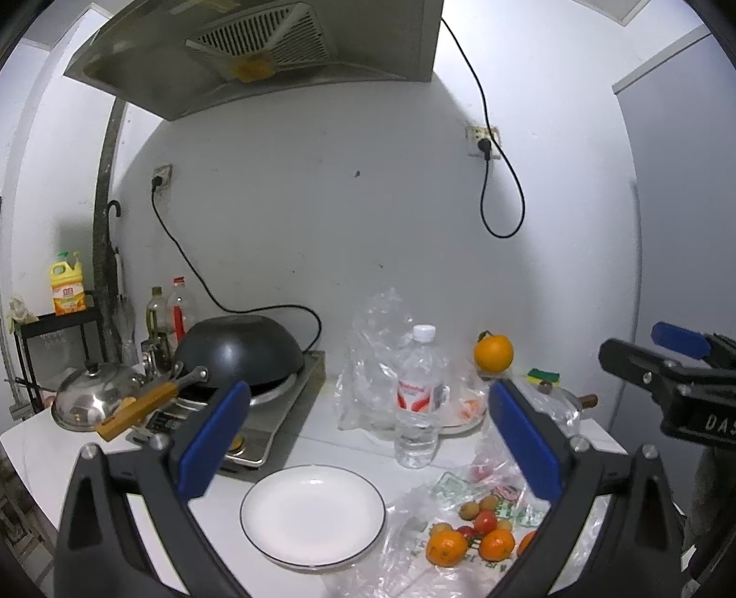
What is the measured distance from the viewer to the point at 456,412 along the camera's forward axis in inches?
18.42

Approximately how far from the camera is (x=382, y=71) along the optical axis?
61.6cm

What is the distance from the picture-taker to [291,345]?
60.5 cm

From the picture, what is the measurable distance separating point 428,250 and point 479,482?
52.7 centimetres

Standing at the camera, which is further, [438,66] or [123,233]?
[123,233]

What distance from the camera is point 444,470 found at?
38.3 cm

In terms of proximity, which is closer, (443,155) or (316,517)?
(316,517)

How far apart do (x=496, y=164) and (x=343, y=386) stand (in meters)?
0.648

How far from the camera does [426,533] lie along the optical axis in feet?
0.856

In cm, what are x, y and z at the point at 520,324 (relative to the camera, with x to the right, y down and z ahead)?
(40.1, 6.6, 68.8)

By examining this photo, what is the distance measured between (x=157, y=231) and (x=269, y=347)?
2.085 ft

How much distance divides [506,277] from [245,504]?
0.718m

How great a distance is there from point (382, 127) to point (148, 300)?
92.3cm

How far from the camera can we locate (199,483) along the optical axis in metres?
0.062

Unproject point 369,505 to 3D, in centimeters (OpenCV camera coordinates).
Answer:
(0.2, 25.9, 29.9)

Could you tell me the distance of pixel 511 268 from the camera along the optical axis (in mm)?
674

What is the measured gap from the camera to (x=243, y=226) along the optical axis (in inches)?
28.71

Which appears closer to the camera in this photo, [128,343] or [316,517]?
[316,517]

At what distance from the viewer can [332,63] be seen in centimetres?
61.7

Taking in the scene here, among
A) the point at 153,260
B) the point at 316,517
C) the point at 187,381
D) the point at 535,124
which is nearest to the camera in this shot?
the point at 316,517

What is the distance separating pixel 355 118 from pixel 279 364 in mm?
636

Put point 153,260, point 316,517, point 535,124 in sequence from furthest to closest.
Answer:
point 153,260, point 535,124, point 316,517

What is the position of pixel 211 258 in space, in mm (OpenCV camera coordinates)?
(-453, -118, 750)
